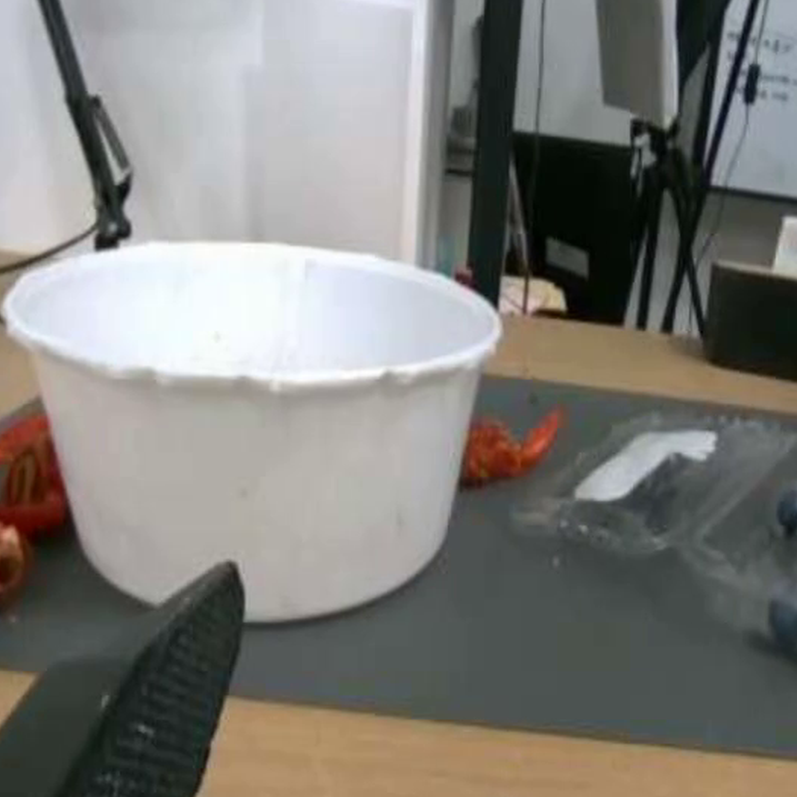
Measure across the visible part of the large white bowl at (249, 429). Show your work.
Actual size ≈ 17.8 cm
Opposite edges: (44, 402), (460, 458)
Apparent size = √((460 - 44)² + (458 - 402)²) = 420 px
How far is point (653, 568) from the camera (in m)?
0.41
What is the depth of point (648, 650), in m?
0.34
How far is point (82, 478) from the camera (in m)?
0.30
